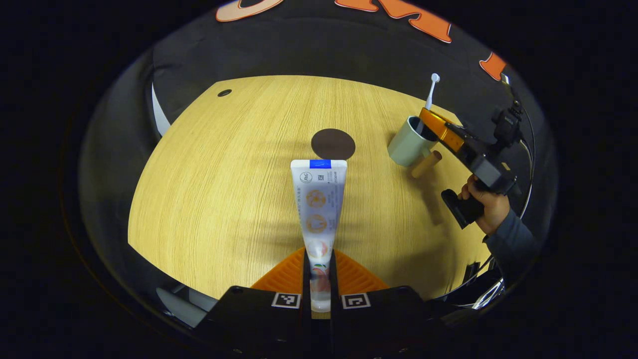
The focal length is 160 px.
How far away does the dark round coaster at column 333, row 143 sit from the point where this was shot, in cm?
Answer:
32.7 cm from the camera.
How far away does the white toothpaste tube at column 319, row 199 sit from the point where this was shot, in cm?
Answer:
10.3 cm from the camera.
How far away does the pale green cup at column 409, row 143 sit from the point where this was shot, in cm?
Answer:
25.9 cm from the camera.
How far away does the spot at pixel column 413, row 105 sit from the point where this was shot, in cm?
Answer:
44.5 cm from the camera.
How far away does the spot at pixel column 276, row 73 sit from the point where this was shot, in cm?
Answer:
44.5 cm from the camera.
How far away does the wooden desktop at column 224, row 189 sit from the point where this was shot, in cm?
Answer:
26.5 cm from the camera.
